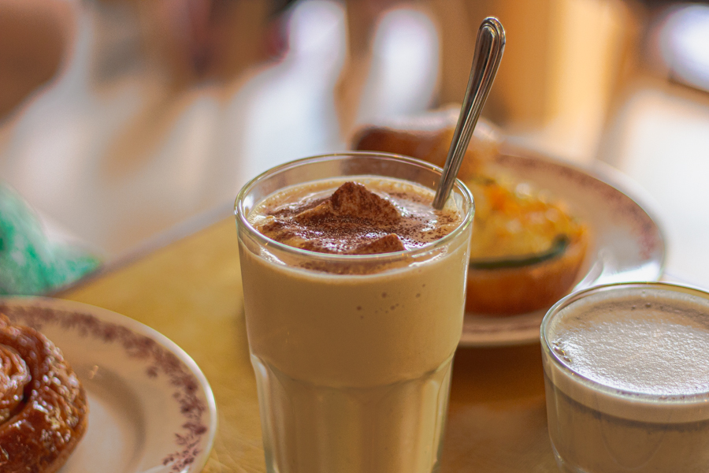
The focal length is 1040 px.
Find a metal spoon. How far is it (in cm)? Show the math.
Location: (473, 100)
Edge pixels: (438, 209), (496, 18)
Size in pixels = sqrt((496 - 438)^2 + (209 - 18)^2) = 200 px
True size: about 7.3 cm
Depth = focal length * true size / size in pixels = 1040 * 7.3 / 200 = 38.0 cm
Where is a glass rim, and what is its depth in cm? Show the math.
Location: (335, 255)
Edge pixels: (234, 208), (473, 210)
Size in pixels = sqrt((473 - 234)^2 + (210 - 208)^2) = 239 px
True size: about 8.7 cm
Depth = focal length * true size / size in pixels = 1040 * 8.7 / 239 = 37.9 cm
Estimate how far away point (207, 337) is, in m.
0.53
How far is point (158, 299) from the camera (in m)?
0.56
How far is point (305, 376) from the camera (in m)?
0.38
